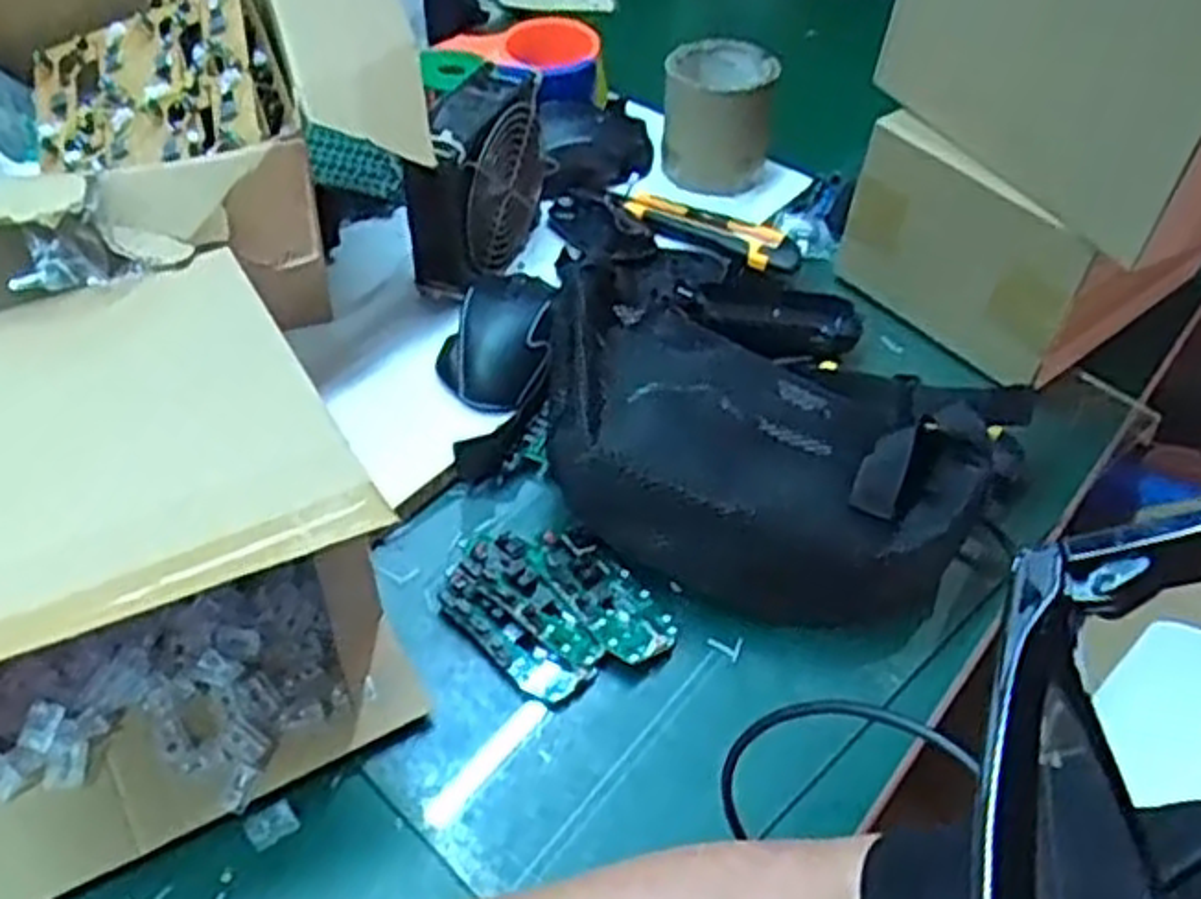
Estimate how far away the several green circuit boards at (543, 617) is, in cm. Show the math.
Opposite edges: (501, 533), (638, 666)
Physical span ~ 10.2 cm
Span in pixels = sqrt((638 - 501)**2 + (666 - 533)**2) = 191 px
Focal length ~ 1080 px
Distance from the camera = focal length * physical span / span in pixels = 1080 * 10.2 / 191 = 57.7 cm
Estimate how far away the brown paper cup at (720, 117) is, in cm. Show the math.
Opposite edges: (720, 38), (720, 195)
Physical span ~ 12.0 cm
Span in pixels = 195 - 38 = 157 px
Distance from the camera = focal length * physical span / span in pixels = 1080 * 12.0 / 157 = 82.5 cm
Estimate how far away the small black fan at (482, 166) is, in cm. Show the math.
Opposite edges: (485, 62), (503, 272)
Physical span ~ 14.1 cm
Span in pixels = sqrt((503 - 485)**2 + (272 - 62)**2) = 211 px
Distance from the camera = focal length * physical span / span in pixels = 1080 * 14.1 / 211 = 72.2 cm
